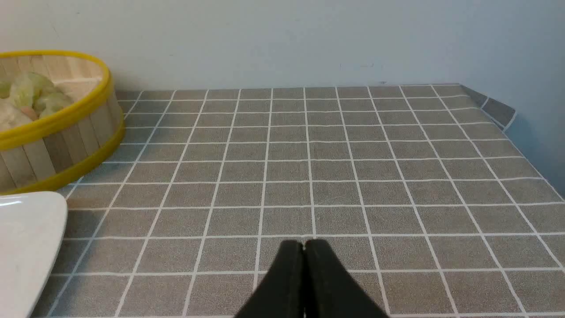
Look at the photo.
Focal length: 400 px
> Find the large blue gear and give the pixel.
I don't see any large blue gear in this image.
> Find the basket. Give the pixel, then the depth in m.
column 66, row 141, 0.388 m
